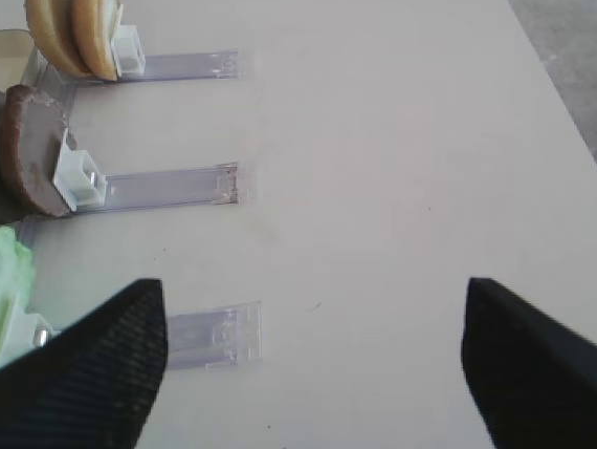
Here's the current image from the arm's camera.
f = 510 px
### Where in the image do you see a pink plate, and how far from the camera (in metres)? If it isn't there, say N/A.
N/A

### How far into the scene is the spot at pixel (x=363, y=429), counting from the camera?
0.303m

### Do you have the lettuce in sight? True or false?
True

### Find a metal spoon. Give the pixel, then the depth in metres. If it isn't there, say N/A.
N/A

